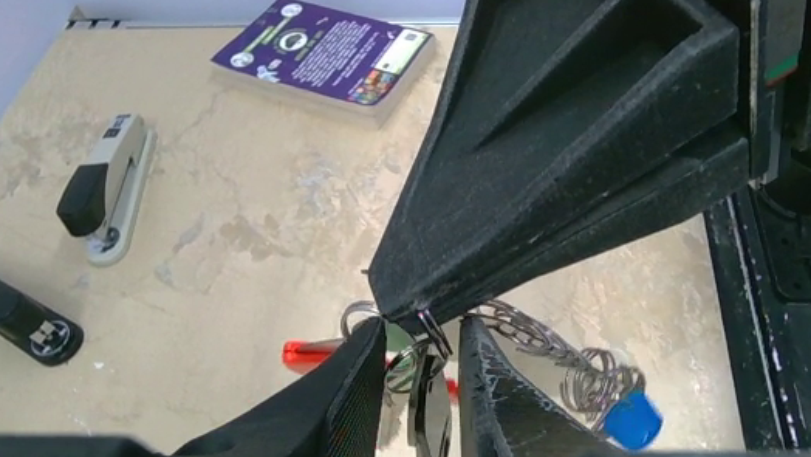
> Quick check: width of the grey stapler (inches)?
Around 2.4 inches.
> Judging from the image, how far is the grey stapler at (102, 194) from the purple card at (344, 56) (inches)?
Around 10.3 inches.
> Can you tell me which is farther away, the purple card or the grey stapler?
The purple card.
